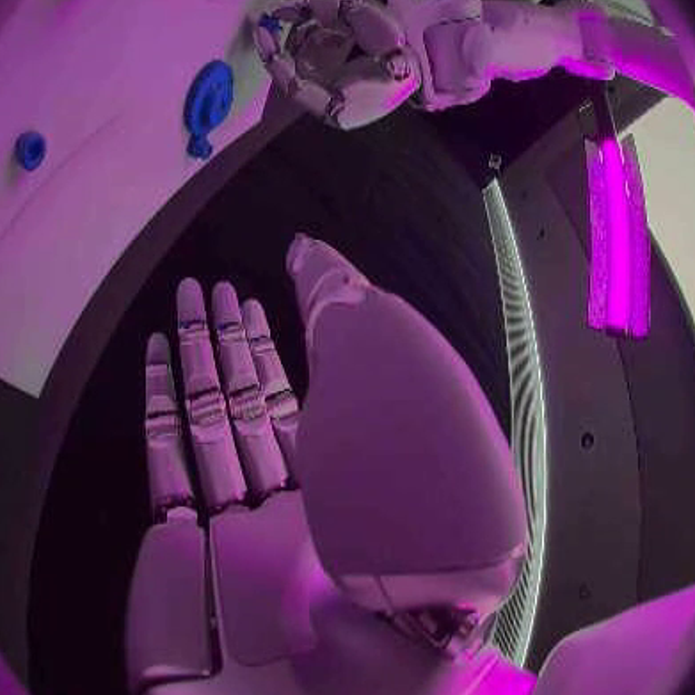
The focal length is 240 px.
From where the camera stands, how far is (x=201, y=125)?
0.154 m

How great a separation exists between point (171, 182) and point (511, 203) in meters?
3.209

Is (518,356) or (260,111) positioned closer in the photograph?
(260,111)

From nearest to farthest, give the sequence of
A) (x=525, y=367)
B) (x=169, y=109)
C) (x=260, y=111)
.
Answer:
(x=169, y=109)
(x=260, y=111)
(x=525, y=367)

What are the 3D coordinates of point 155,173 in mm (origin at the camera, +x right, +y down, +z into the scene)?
(-163, -121, 143)

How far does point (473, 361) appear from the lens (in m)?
1.369

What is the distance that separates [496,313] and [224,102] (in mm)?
2225

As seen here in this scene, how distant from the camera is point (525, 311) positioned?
1820 mm

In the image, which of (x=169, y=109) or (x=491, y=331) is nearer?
(x=169, y=109)

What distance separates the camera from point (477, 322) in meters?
1.537

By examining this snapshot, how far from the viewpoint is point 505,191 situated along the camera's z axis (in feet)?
7.810

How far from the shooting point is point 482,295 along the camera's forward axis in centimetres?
173.0

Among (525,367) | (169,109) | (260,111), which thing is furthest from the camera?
(525,367)

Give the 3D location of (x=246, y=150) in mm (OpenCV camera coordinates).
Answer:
(-164, -263, 323)

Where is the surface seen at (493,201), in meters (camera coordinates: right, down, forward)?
(1.877, -1.472, 2.544)

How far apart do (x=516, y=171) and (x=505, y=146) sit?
0.932 feet

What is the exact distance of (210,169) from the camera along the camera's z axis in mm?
255

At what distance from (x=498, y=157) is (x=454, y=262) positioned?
2.074 m

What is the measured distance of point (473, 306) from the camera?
5.126ft

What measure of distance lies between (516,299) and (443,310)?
1269mm

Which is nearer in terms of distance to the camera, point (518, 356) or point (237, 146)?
point (237, 146)

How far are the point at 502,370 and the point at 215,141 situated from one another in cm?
203.0

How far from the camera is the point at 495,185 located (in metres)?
2.563
